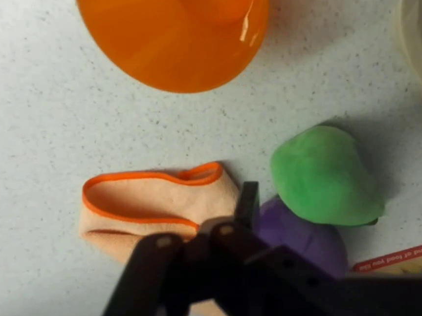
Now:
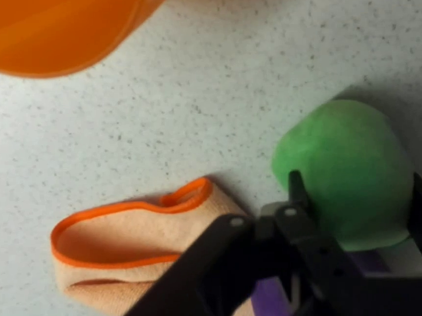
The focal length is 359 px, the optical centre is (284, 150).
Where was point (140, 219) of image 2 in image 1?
[157, 186]
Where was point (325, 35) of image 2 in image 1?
[325, 80]
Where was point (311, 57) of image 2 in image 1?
[313, 92]
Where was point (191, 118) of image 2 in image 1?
[217, 118]
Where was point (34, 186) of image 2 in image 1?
[74, 148]
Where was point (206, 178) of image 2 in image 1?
[217, 163]
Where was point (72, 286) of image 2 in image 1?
[89, 232]
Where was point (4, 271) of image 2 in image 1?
[20, 214]
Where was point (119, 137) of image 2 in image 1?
[157, 122]
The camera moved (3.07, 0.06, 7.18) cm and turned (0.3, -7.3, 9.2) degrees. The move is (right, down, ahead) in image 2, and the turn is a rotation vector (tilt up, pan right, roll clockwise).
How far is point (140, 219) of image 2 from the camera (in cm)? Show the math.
In image 1: (157, 186)
Lens distortion: small
Without the rotation = (157, 186) rotated by (-0.3, 7.3, -9.2) degrees = (213, 202)
Parallax in x = 213 − 140 = 73 px
Pixels from centre = 213 − 284 = -71 px
Depth = (focal length × move right − pixels from centre × move ahead) / parallax = (359 × 3.07 − (-71) × 7.18) / 73 = (1102.13 − (-509.78)) / 73 = 1611.91 / 73 = 22.1 cm
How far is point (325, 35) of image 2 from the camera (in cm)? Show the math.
In image 1: (325, 80)
Lens distortion: small
Without the rotation = (325, 80) rotated by (-0.3, 7.3, -9.2) degrees = (360, 71)
Parallax in y = 71 − 35 = 36 px
Pixels from centre = 71 − 150 = -79 px
Depth = (focal length × move down − pixels from centre × move ahead) / parallax = (359 × 0.06 − (-79) × 7.18) / 36 = (21.54 − (-567.22)) / 36 = 588.76 / 36 = 16.4 cm
